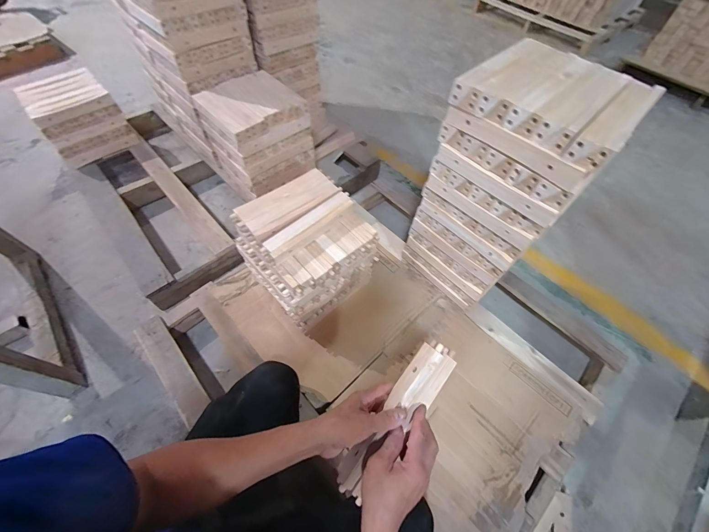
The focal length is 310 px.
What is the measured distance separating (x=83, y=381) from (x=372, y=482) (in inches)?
35.66

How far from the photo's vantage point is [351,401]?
0.468 meters

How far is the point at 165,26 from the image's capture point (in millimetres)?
855

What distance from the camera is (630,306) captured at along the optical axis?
3.687ft

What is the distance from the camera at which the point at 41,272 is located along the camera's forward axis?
3.570 ft

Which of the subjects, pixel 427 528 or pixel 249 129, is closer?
pixel 427 528

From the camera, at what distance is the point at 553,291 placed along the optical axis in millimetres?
1112

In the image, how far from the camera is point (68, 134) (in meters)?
1.175

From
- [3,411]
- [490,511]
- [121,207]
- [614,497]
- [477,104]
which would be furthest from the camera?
[121,207]

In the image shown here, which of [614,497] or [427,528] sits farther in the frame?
[614,497]

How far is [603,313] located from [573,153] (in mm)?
964

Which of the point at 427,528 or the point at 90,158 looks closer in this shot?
the point at 427,528

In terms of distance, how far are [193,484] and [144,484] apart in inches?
2.11

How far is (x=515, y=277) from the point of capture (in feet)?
3.323

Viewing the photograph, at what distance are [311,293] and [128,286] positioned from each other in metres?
0.766

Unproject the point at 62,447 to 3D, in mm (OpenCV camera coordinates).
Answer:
(-286, 178, 300)

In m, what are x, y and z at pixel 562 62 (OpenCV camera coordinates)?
(0.386, -0.378, 0.568)

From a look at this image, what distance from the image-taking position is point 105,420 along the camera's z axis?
33.55 inches

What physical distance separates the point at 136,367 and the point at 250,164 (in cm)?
70.7

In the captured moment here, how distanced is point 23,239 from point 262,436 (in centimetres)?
140.3

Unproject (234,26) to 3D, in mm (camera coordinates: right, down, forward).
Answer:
(-381, -760, 975)

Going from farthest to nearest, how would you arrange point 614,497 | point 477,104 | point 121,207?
1. point 121,207
2. point 614,497
3. point 477,104

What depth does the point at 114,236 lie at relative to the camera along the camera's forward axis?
3.792 ft
